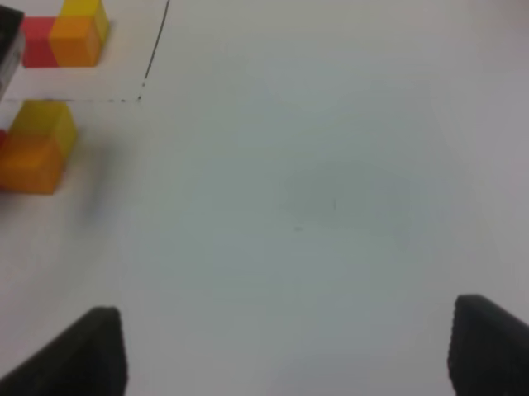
Question: Could you tell me the width of the orange block at 76,44? Measure in centimetres. Reply in plain English.
Answer: The orange block at 76,44: about 5.4 cm.

Question: What's the camera depth reading for the orange block at 76,44? Measure in centimetres. Reply in plain English.
Answer: Looks like 53.2 cm.

Question: Where along the depth axis is the yellow cube at 45,119, counting from the camera? Measure in centimetres. Reply in plain English.
Answer: Around 46.1 cm.

